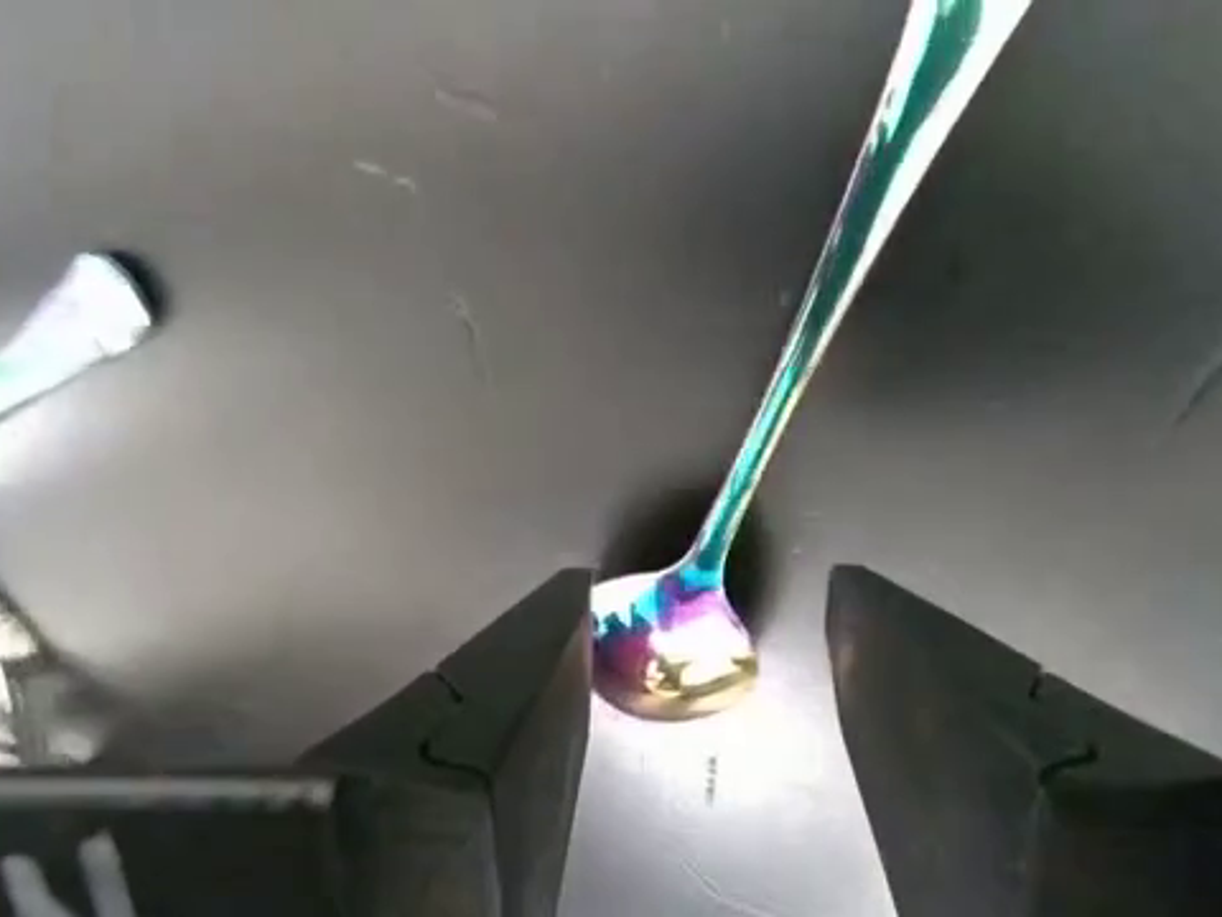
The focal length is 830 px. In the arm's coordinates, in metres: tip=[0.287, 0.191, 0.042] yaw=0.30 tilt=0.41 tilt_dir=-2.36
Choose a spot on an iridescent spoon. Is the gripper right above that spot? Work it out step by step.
Iridescent spoon: at (808, 332)
Going straight down, the gripper lands at: (772, 462)
Gap right in the picture ≈ 0.003 m
Gap up in the picture ≈ 0.023 m
Picture right, in the arm's axes = (cos(yaw), sin(yaw)) = (cos(0.30), sin(0.30)) = (0.955, 0.296)
Picture up, in the arm's axes = (-sin(yaw), cos(yaw)) = (-0.296, 0.955)
Move = gap right · picture right + gap up · picture up = 0.003 · (0.955, 0.296) + 0.023 · (-0.296, 0.955) = (-0.004, 0.023) m
Target = tip + move = (0.287, 0.191) + (-0.004, 0.023) = (0.283, 0.214) m
Length of the move = √((-0.004)² + 0.023²) = 0.023 m
Lined up (within 0.02 m)? 0.023 ≥ 0.02, so no
